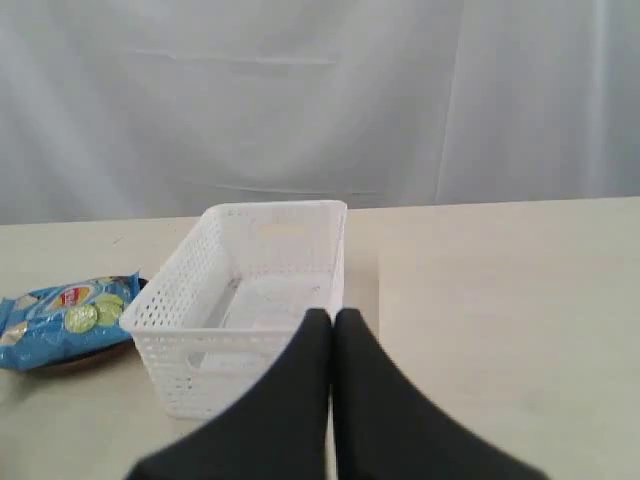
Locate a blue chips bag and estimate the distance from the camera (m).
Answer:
[65, 315], 0.423 m

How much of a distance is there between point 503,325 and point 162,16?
77.3 cm

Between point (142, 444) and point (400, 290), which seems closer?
point (142, 444)

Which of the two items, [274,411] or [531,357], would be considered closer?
[274,411]

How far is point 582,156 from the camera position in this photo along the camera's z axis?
0.941m

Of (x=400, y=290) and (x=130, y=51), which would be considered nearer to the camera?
(x=400, y=290)

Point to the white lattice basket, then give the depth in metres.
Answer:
(250,290), 0.526 metres

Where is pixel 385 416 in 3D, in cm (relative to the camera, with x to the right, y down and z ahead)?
(1.0, 2.8, 7.1)

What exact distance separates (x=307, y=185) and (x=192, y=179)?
0.792ft

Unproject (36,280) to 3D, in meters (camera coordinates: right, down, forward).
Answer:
(-0.340, 0.072, 0.599)

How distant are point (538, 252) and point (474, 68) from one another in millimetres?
464

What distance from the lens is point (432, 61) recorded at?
91.2 cm

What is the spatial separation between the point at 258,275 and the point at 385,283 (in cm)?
14.0

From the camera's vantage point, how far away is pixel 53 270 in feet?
2.022

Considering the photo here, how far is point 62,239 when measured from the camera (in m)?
0.697

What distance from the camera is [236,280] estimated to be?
54.4cm

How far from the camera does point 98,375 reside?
433mm

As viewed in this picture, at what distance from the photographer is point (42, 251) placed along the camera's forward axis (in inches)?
26.34

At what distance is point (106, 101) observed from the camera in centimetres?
95.9
